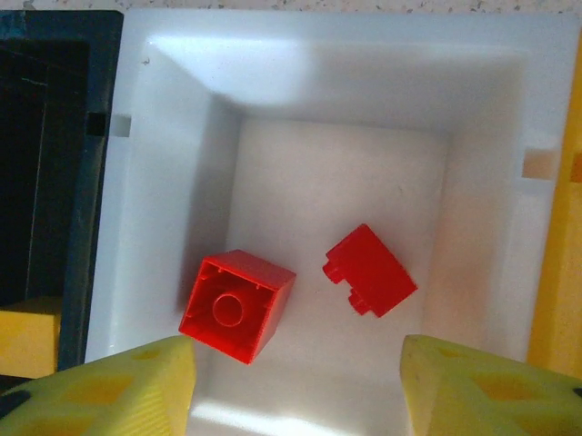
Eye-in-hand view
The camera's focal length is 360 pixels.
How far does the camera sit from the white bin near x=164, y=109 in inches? 4.5 inches
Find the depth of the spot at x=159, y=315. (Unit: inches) 5.2 inches
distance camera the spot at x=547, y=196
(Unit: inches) 3.2 inches
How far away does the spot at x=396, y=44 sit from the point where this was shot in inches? 3.5 inches
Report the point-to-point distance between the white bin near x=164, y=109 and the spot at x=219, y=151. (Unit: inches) 1.8 inches
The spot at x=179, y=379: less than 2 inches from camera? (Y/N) N
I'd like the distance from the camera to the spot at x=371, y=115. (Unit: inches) 5.7 inches
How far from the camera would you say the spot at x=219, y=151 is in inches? 6.3 inches
